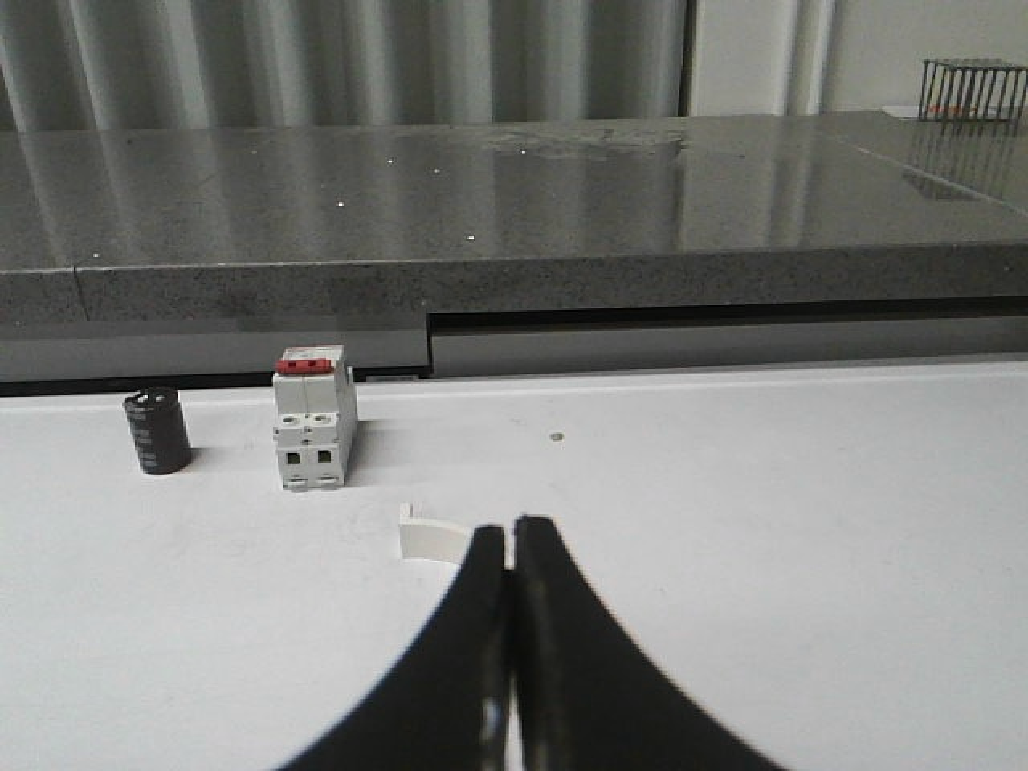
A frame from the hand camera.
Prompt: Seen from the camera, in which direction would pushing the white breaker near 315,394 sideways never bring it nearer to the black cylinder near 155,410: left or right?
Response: right

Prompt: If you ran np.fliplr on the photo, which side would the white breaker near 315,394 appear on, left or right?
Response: right

